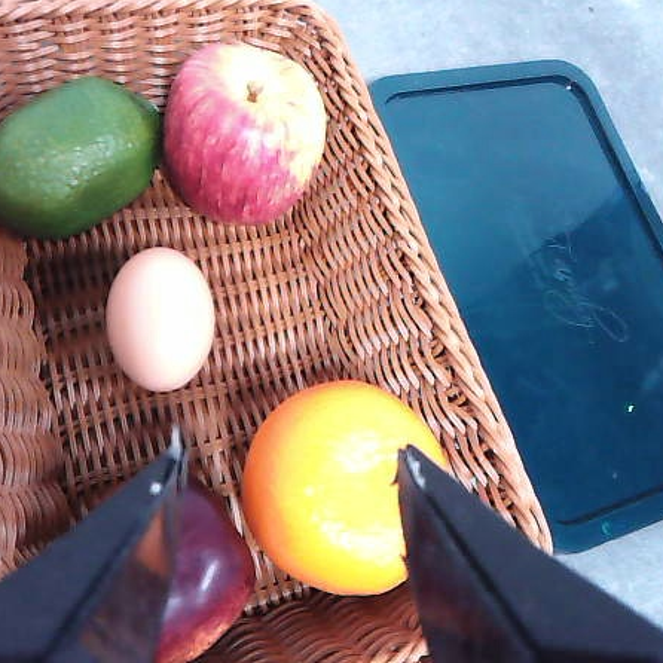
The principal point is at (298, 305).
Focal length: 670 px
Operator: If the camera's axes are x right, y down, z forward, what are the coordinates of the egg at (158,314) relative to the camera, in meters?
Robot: (-0.054, 0.004, 0.262)
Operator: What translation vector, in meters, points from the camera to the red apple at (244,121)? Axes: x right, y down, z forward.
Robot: (-0.022, -0.073, 0.270)
